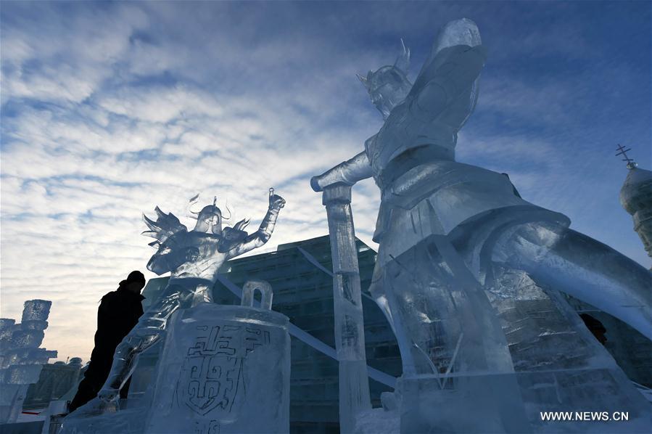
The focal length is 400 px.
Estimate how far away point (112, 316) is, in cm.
405.7
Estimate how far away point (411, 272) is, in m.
2.069
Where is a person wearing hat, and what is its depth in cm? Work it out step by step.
Pixel: (111, 334)
Edge pixels: (73, 410), (137, 271)
Span in pixels = √((137 − 73)² + (410 − 271)²) = 153 px
Real span ≈ 155.2 cm
Depth = focal length × real span ÷ span in pixels = 400 × 155.2 ÷ 153 = 405.8 cm
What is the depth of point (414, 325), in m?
1.998
